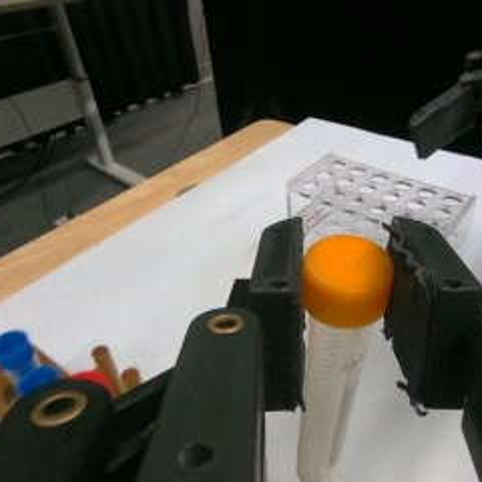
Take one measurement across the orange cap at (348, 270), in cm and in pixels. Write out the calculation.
Real span ≈ 2.1 cm
Edge pixels: (348, 233), (348, 328)
Span in pixels = 328 - 233 = 95 px
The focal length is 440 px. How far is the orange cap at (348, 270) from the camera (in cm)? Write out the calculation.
Distance from the camera = focal length × real span / span in pixels = 440 × 2.1 / 95 = 9.7 cm
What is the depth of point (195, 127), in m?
2.228
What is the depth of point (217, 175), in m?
0.571
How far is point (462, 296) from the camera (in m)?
0.072
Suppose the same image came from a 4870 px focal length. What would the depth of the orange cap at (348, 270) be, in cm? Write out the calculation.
Distance from the camera = focal length × real span / span in pixels = 4870 × 2.1 / 95 = 107.7 cm
